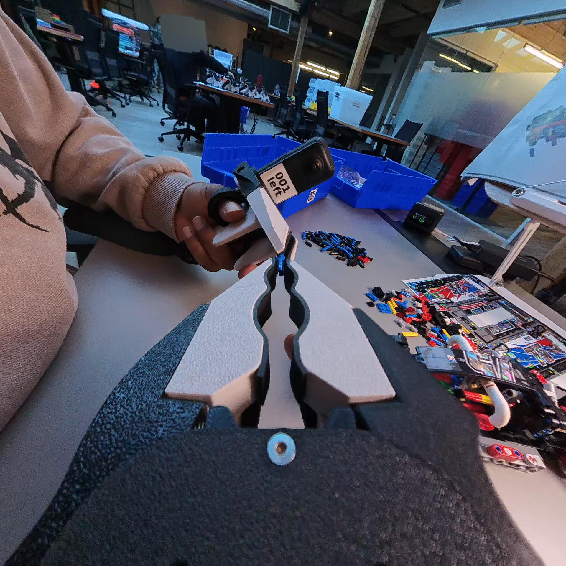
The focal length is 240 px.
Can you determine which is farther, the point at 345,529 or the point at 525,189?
the point at 525,189

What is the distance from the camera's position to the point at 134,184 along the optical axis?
267 mm

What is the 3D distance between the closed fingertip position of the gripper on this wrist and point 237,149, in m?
0.501

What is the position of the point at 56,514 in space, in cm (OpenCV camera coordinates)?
(-4.2, 4.3, 4.4)

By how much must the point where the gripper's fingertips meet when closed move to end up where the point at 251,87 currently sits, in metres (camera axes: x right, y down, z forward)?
(-0.332, -2.018, 2.312)

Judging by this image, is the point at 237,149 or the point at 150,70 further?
the point at 150,70

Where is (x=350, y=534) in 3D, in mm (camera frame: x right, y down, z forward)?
(11, 42, 39)

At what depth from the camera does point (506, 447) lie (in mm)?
190

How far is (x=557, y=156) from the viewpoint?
0.317 meters

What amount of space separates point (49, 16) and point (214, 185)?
5390mm

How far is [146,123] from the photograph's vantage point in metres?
3.738

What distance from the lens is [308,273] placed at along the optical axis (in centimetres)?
11.7

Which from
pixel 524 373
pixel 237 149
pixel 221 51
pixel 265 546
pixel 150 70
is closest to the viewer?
pixel 265 546

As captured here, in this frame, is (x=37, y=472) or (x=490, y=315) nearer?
(x=37, y=472)

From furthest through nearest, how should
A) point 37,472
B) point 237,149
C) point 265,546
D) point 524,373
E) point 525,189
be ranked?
point 237,149
point 525,189
point 524,373
point 37,472
point 265,546

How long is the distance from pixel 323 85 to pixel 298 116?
2.344 ft

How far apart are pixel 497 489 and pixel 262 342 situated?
0.802 ft

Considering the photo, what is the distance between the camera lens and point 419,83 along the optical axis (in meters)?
4.776

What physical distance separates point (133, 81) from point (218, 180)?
19.408 feet

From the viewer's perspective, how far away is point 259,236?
0.228m

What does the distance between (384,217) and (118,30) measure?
6.395 meters

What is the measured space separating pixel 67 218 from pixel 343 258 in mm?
398

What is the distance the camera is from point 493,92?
11.761 ft

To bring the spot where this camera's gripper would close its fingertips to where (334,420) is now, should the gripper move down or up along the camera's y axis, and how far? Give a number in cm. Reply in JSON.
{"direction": "down", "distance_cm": 4.8}

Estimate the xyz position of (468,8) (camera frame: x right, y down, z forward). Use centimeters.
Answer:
(301.0, -445.1, 385.7)

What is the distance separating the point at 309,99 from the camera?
454.3cm

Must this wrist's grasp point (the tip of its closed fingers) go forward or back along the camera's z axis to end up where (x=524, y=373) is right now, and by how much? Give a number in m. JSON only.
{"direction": "forward", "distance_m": 0.039}
